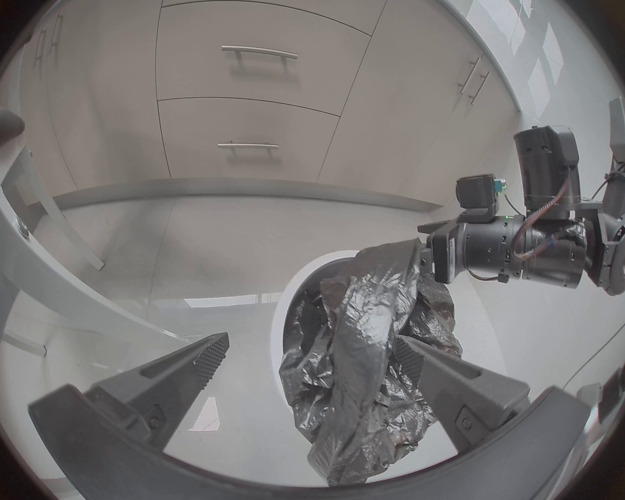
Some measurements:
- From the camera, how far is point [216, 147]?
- 15.0 inches.
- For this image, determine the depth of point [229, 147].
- 14.7 inches.
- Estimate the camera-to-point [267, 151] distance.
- 17.0 inches.
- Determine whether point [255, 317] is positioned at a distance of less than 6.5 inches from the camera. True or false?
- False.
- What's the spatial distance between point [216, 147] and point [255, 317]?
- 17.2 inches.
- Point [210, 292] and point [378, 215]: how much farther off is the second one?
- 15.4 inches.
